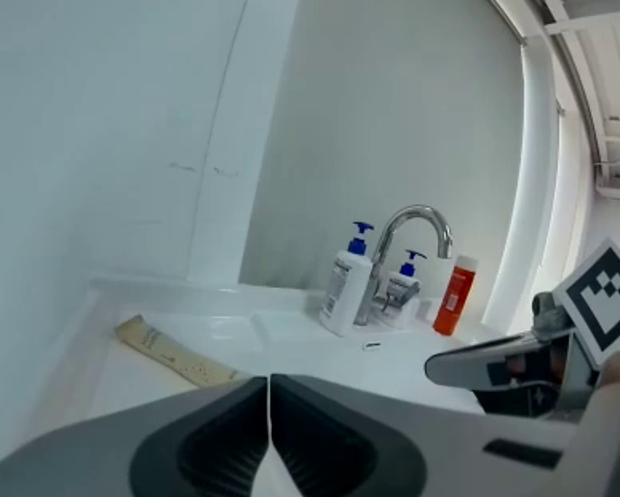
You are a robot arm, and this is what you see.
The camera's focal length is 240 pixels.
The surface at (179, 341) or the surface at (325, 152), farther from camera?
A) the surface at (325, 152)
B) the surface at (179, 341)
A)
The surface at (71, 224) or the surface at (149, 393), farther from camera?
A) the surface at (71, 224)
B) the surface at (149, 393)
A)
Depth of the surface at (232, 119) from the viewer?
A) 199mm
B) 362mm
B)
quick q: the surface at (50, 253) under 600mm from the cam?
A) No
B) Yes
B)
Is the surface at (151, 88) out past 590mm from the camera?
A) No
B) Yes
A)
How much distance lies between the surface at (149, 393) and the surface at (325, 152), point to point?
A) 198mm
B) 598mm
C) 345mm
B)
